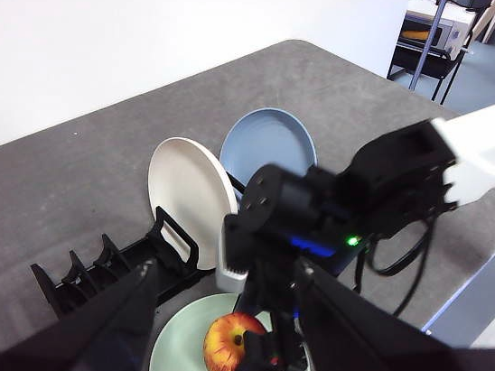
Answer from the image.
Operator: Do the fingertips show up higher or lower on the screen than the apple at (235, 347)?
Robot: higher
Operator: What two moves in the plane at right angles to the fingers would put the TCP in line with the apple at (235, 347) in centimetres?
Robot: 0.8 right, 21.8 down
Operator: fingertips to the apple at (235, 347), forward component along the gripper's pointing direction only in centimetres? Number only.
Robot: 21.4
